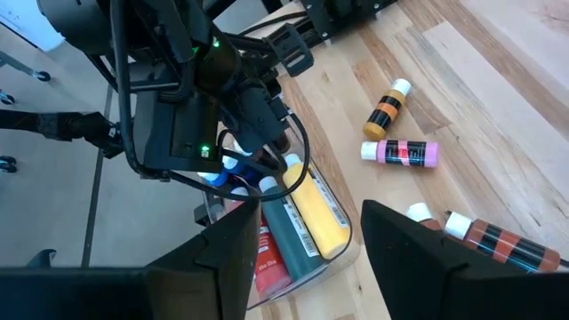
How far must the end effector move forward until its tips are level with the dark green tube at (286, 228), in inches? Approx. 9.3 inches.
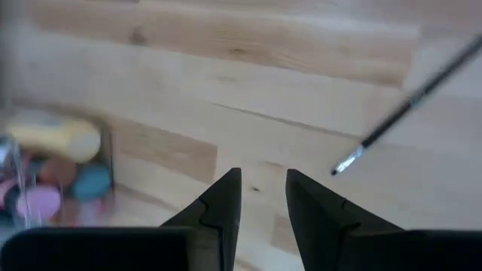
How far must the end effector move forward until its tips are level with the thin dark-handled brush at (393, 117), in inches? Approx. 3.4 inches.
